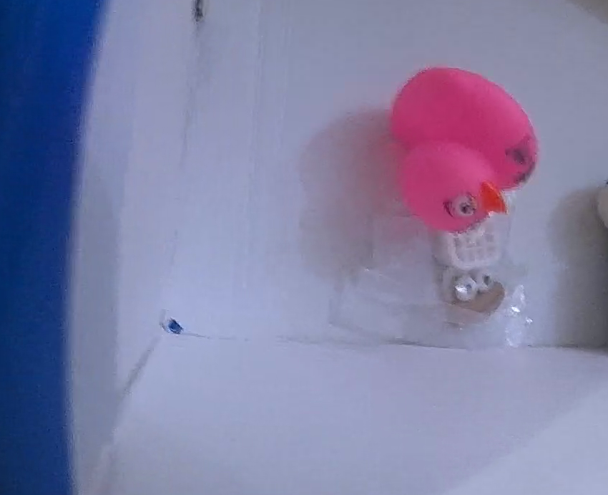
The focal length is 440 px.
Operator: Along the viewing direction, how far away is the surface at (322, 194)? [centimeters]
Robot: Approximately 14.1 cm.
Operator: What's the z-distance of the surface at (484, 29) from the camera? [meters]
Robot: Approximately 0.163 m.
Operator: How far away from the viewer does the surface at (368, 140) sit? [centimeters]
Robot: Approximately 14.6 cm.
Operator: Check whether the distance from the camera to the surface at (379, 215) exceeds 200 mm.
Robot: No.
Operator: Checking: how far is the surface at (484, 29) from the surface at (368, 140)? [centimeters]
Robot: Approximately 8.4 cm.
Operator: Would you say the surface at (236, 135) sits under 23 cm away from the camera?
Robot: Yes.
